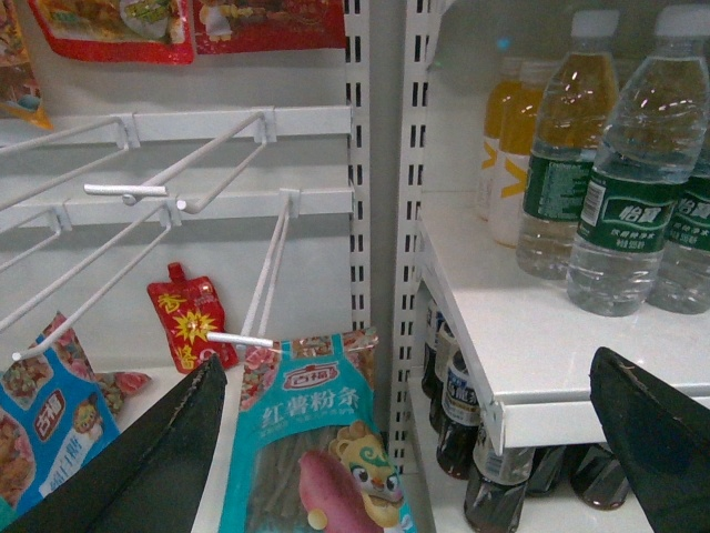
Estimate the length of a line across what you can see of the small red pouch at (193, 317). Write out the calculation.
Real span ≈ 8.7 cm
Edges: (164, 329), (221, 307)
Span in the image = √((221 - 164)² + (329 - 307)²) = 61 px
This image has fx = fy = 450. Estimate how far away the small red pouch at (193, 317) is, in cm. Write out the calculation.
Distance from the camera = focal length · real span / span in the image = 450 · 8.7 / 61 = 64.2 cm
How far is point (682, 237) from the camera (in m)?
0.350
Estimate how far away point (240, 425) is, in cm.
55.7
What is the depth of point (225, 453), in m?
0.540
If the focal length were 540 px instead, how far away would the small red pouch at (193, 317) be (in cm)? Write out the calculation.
Distance from the camera = focal length · real span / span in the image = 540 · 8.7 / 61 = 77.0 cm
